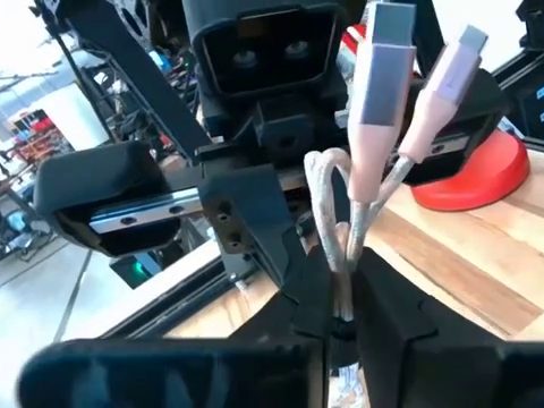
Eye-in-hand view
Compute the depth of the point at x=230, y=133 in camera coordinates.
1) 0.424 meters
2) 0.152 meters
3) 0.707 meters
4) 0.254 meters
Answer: 2)
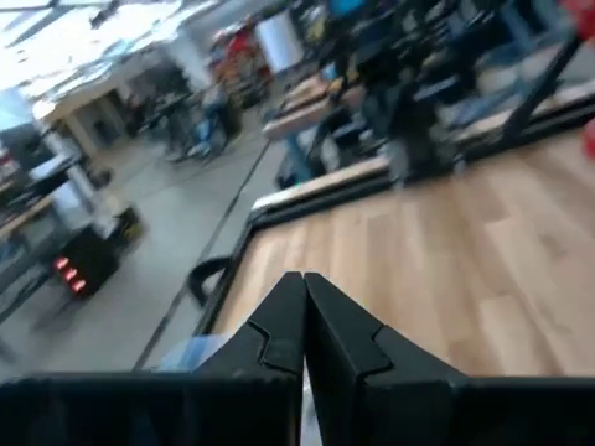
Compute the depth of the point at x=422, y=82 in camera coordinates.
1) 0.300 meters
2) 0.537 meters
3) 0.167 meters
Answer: 2)
